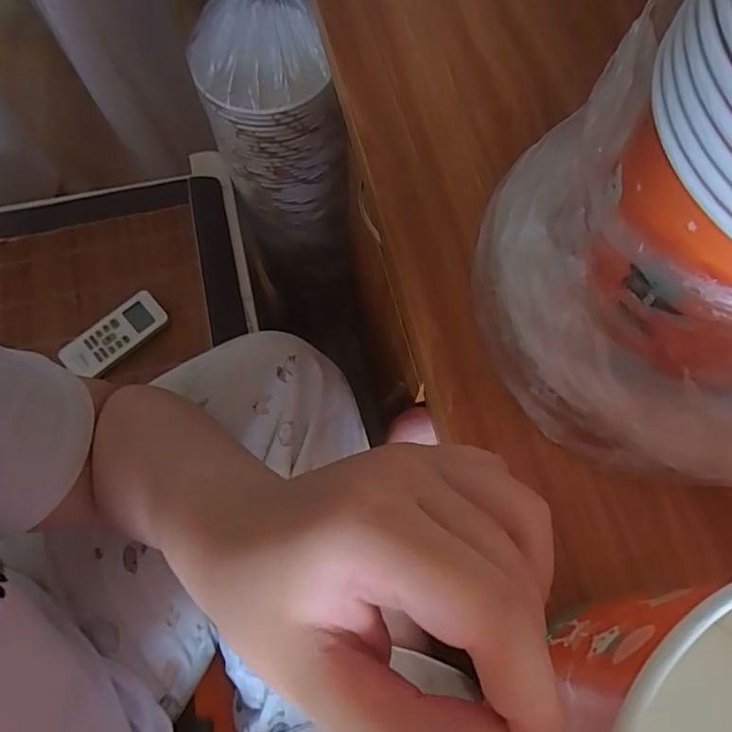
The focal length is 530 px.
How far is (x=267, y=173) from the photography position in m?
0.67

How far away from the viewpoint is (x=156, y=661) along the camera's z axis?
420mm

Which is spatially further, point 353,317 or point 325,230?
point 353,317

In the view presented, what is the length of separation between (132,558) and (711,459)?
0.39 m

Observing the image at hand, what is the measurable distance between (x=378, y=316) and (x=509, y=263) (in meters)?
0.70

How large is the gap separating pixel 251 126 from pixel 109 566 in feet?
1.59

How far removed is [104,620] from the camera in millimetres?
403

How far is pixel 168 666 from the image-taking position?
428 mm

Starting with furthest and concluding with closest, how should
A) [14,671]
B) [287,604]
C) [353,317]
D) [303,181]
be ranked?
[353,317] → [303,181] → [14,671] → [287,604]

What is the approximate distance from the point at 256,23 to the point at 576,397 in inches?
21.94

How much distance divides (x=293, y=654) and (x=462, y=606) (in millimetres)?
53

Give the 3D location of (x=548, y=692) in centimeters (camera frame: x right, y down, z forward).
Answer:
(4.1, 7.4, 11.9)

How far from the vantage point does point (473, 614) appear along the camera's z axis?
0.12m

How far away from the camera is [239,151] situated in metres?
0.65

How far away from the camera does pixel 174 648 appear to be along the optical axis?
16.84 inches

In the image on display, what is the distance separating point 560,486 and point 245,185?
59.6cm

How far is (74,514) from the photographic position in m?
0.35

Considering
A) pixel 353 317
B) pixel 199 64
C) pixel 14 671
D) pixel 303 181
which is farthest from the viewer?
pixel 353 317

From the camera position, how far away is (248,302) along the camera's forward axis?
68.5cm

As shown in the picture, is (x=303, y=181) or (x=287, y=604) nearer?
(x=287, y=604)

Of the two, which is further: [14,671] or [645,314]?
[14,671]

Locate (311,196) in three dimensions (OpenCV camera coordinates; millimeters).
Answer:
(-74, -231, 716)

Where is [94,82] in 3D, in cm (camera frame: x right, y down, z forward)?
(-47.0, -48.9, 90.9)
